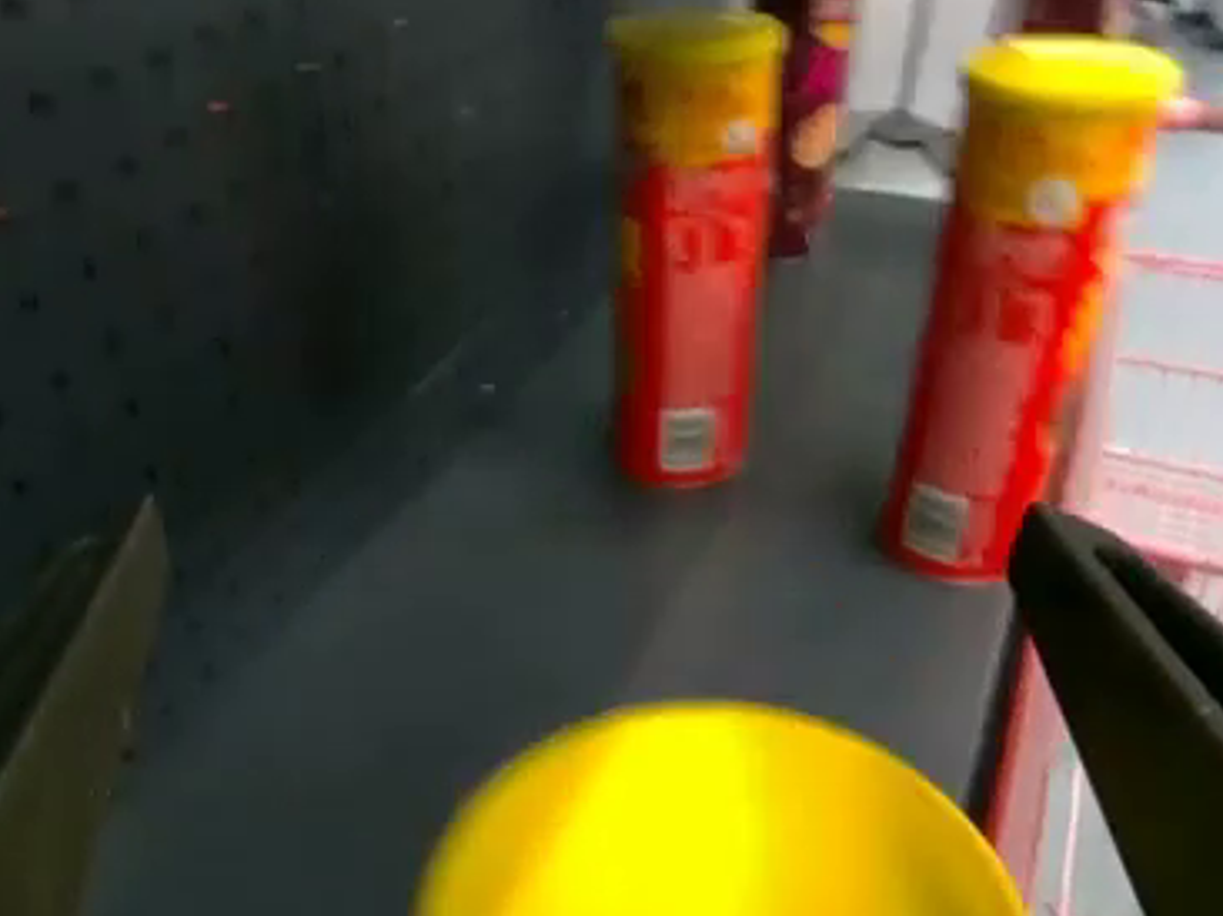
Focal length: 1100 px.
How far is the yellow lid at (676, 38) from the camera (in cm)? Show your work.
Real span ≈ 7.3 cm
Opposite edges: (609, 38), (786, 38)
Apparent span = 786 − 609 = 177 px
Depth = focal length × real span ÷ apparent span = 1100 × 7.3 ÷ 177 = 45.4 cm
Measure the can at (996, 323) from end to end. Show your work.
Real span ≈ 21.8 cm
Opposite edges: (920, 571), (1086, 38)
Apparent span = √((1086 − 920)² + (571 − 38)²) = 558 px
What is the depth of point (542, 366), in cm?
69.8
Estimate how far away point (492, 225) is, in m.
0.61
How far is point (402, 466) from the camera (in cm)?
57.4
